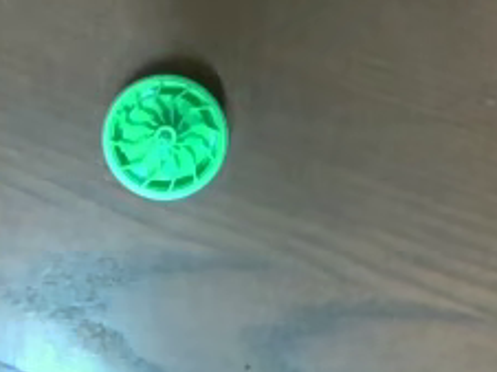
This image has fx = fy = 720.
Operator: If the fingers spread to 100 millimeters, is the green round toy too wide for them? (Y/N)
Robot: N
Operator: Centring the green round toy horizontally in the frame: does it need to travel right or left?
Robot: right
